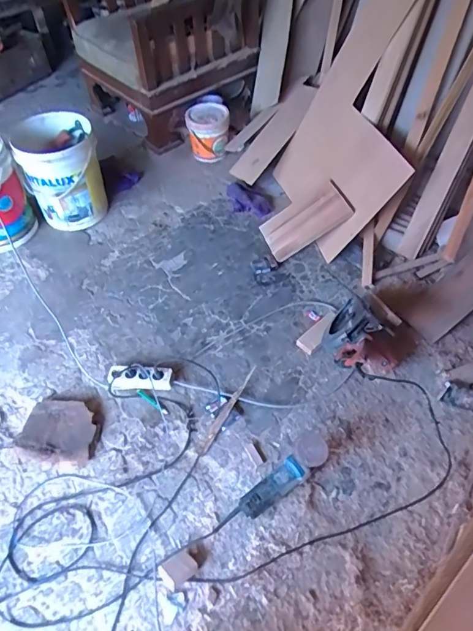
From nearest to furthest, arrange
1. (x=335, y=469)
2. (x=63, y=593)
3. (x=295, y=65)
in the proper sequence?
(x=63, y=593)
(x=335, y=469)
(x=295, y=65)

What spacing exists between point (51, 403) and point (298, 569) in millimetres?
831

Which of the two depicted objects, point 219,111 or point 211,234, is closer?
point 211,234

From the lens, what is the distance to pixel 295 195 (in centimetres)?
195.4

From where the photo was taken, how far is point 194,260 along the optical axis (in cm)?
183.2

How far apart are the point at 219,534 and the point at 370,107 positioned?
4.966 feet

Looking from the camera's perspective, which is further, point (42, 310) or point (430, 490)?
point (42, 310)

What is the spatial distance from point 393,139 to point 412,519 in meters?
1.367

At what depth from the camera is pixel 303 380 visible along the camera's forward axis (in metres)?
1.466

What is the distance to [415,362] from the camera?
1483mm

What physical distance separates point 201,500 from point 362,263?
1001 mm

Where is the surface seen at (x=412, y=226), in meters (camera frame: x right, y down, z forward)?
(0.641, -0.324, 1.712)

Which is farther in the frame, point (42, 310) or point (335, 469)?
point (42, 310)

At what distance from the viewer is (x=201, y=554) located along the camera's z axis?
1.161 m

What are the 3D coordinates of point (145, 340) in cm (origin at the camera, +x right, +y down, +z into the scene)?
(-30.8, 8.6, 159.0)

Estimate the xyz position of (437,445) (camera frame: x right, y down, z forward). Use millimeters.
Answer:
(567, 365, 1324)

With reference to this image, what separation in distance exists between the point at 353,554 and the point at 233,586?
11.80 inches

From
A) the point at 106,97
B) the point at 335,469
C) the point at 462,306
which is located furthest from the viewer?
the point at 106,97

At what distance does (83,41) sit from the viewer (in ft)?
7.375

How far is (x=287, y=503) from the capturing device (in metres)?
1.220

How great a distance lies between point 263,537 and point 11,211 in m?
1.415

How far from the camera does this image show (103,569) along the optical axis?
45.71 inches

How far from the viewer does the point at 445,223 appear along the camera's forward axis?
170.3 centimetres
